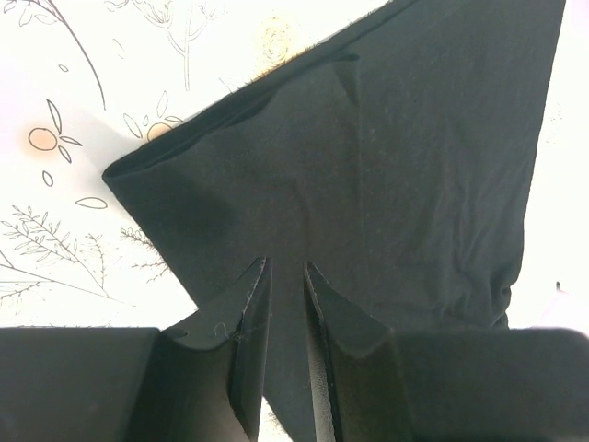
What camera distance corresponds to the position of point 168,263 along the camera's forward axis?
17.6 cm

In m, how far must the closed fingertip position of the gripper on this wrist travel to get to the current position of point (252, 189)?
0.055

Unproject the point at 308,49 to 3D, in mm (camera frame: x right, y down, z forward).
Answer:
(10, -84, 172)

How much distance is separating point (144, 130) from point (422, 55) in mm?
171

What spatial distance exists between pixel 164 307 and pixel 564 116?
45.1 cm

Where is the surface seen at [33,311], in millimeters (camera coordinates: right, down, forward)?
(-106, 36, 149)

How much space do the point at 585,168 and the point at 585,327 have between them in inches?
19.33

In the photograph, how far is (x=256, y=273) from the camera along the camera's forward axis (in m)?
0.126

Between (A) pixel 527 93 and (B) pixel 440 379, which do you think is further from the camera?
(A) pixel 527 93

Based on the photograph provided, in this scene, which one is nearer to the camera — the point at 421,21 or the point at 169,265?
the point at 169,265

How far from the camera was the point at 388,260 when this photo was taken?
0.296 m

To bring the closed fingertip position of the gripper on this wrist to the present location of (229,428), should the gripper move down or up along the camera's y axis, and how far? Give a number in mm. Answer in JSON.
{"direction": "down", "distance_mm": 21}

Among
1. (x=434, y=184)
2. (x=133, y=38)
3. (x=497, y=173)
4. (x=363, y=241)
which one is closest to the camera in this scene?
(x=133, y=38)

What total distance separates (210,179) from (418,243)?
0.210 metres

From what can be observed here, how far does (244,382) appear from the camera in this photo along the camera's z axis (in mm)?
70

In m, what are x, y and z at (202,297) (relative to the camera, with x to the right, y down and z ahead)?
(-0.046, 0.040, 0.198)

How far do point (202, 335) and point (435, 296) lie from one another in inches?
14.09

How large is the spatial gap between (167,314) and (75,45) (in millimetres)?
128

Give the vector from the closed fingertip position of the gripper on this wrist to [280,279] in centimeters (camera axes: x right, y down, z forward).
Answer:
(-0.3, 1.7, 8.0)

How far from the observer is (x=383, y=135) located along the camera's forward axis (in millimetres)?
228

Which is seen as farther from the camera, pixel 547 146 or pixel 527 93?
pixel 547 146

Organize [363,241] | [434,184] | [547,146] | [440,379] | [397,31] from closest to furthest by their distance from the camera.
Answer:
1. [440,379]
2. [397,31]
3. [363,241]
4. [434,184]
5. [547,146]

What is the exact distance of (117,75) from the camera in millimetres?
131

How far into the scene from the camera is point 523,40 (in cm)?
27.5

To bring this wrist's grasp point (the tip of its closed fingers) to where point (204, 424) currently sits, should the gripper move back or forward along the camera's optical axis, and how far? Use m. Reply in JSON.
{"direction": "back", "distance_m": 0.096}

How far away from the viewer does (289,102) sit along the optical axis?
17.7 cm

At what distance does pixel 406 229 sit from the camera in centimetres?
29.1
